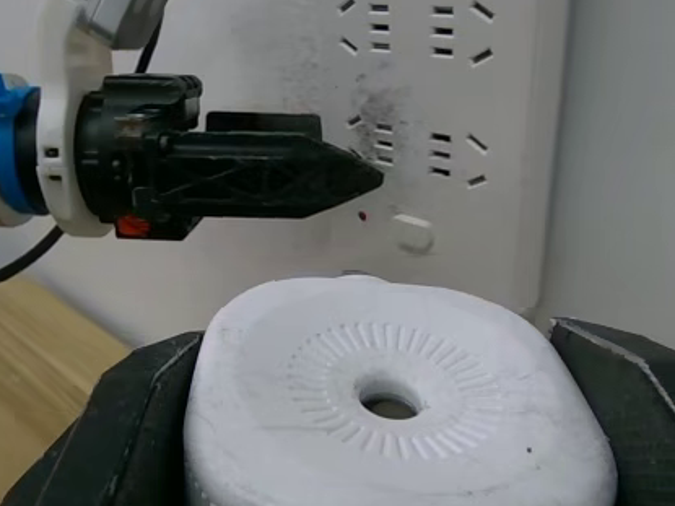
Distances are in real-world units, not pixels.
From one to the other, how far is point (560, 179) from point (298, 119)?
0.332ft

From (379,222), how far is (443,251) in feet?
0.092

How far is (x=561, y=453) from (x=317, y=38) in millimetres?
184

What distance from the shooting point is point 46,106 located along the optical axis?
0.213 metres

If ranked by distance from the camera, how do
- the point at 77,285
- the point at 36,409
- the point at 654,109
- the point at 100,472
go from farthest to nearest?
the point at 77,285
the point at 36,409
the point at 654,109
the point at 100,472

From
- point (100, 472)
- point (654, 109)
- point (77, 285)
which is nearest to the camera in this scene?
point (100, 472)

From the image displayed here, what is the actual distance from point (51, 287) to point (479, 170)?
1.665ft

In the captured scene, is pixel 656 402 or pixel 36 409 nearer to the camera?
pixel 656 402

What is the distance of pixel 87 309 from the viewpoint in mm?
564

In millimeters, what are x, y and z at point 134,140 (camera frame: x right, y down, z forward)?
(-68, -37, 212)

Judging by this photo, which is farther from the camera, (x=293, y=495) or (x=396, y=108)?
(x=396, y=108)

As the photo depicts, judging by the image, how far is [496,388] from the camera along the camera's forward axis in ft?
0.294

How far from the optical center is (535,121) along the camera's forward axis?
19.6 centimetres

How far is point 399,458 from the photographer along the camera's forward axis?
0.074 m

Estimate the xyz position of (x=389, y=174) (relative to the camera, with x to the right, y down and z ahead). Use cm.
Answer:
(1.9, -2.8, 23.3)

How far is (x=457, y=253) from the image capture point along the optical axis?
0.754 ft

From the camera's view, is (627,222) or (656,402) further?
(627,222)

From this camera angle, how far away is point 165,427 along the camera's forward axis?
77mm

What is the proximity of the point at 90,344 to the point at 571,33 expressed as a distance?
0.454 m

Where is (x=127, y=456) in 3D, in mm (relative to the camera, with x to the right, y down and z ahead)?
(-22, 21, 64)

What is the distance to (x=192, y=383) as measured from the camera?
89 mm

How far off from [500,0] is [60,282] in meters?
0.505

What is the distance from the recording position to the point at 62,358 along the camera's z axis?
509 mm
